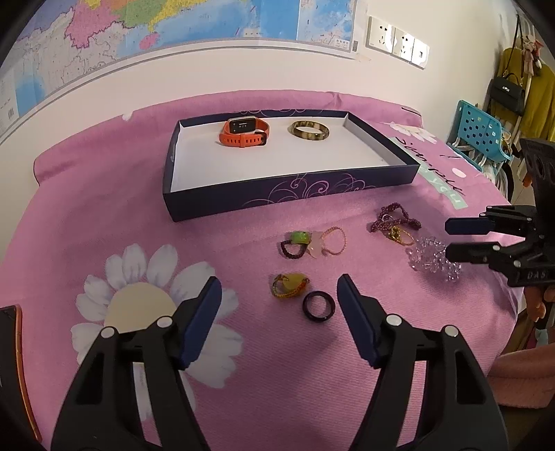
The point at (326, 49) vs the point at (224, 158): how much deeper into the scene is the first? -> around 8.4 cm
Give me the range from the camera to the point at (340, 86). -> around 40.9 cm
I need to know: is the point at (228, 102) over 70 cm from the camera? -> no
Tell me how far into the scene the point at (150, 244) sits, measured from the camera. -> around 15.6 cm
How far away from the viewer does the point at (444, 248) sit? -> around 17.7 cm
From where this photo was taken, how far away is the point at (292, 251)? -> around 16.4 cm
